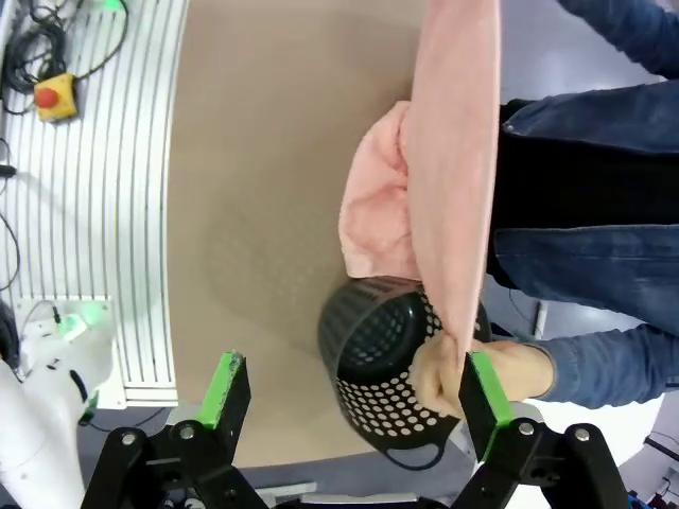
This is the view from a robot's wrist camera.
Q1. What depth does the camera see the surface at (x=67, y=329) at, in mm?
A1. 589

Q2. what is distance of the surface at (x=68, y=365) to the camera
(in mm)
A2. 499

Q3. In this image, which is closer: the surface at (x=192, y=20) or the surface at (x=523, y=115)?
A3. surface at (x=192, y=20)

Q4. Length of the straight line joining the surface at (x=68, y=365) and the surface at (x=192, y=20), in mm?
A4. 598

Q5. distance from camera to the surface at (x=368, y=237), in mm?
A5. 651

Q6. Would the surface at (x=263, y=160) be more than 300 mm from the camera in this shot?
A6. Yes.

Q7. How far is the surface at (x=128, y=124) from where the picture was taken, in mm?
A7. 623

